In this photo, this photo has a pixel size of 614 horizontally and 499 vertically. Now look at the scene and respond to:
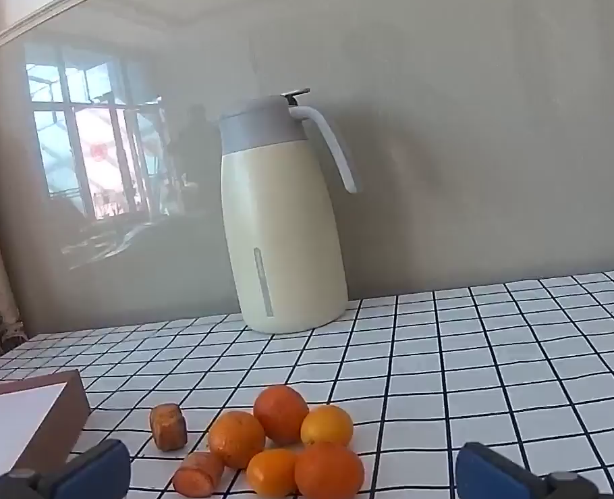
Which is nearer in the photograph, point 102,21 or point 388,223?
point 388,223

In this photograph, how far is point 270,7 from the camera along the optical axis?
701 mm

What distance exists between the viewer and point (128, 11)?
2.482ft

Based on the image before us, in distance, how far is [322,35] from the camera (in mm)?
688

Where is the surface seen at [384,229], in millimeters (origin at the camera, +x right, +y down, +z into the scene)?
(107, -28, 700)

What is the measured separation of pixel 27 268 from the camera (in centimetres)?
82.4

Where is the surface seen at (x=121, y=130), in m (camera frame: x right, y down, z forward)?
(-0.306, -0.206, 0.788)

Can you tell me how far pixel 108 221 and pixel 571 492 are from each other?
0.842 m

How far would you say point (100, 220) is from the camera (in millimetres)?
820

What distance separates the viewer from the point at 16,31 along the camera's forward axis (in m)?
0.779

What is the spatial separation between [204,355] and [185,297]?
0.210m

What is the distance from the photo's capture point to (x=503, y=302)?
595 millimetres

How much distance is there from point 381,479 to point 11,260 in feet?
2.655

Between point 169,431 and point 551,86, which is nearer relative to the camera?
point 169,431

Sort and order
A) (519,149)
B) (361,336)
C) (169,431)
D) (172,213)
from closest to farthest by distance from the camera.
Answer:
(169,431) → (361,336) → (519,149) → (172,213)

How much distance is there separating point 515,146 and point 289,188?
1.030 feet

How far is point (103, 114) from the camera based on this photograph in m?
0.792

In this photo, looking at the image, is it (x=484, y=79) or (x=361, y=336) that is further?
(x=484, y=79)

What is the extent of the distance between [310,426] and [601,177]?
0.542 m

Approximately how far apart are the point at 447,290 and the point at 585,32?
43.3 centimetres

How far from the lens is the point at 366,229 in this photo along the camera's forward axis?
0.707 metres

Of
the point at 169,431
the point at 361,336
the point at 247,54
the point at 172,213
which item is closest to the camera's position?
the point at 169,431

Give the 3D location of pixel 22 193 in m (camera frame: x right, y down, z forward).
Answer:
(-0.511, -0.118, 0.809)
